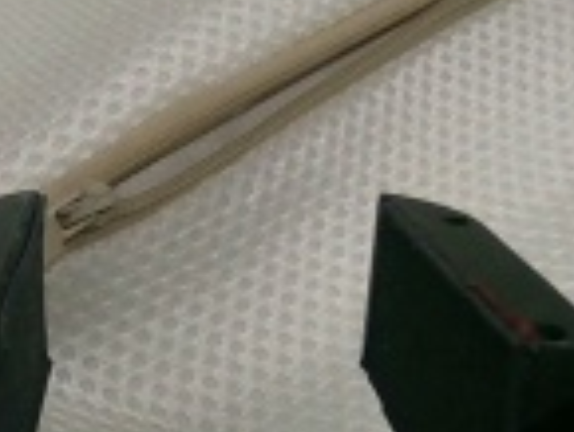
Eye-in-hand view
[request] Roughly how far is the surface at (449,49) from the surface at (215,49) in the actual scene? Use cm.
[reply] 5.5
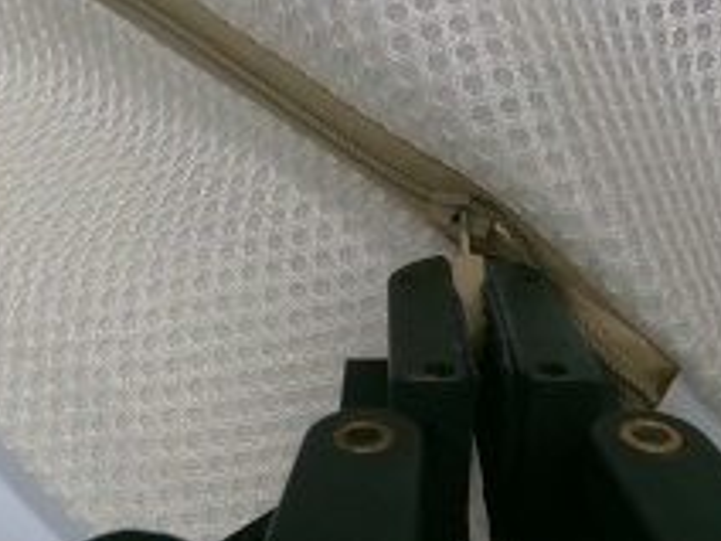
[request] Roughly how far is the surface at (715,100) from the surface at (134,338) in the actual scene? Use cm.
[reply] 10.1
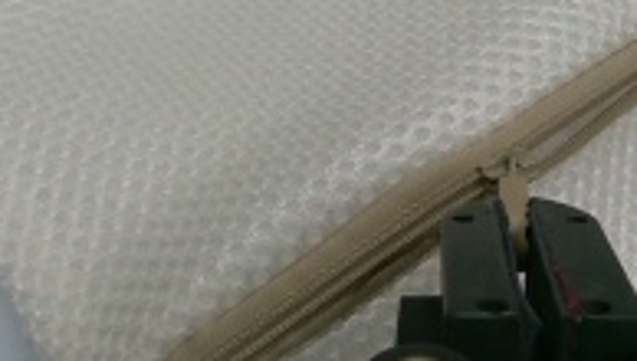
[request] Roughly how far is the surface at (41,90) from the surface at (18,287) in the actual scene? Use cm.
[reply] 4.9
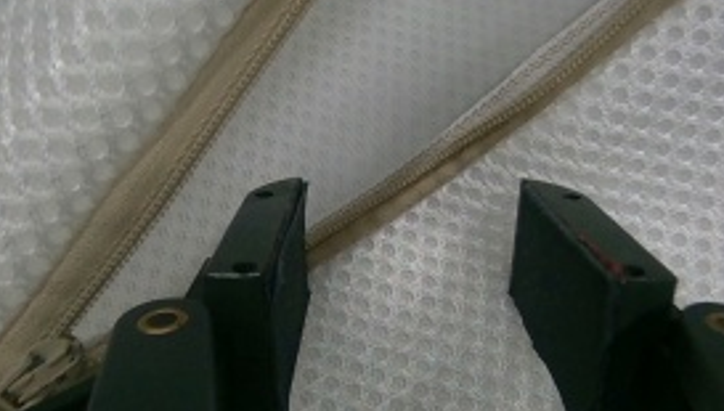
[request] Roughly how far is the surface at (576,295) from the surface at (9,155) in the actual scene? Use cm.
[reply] 10.8
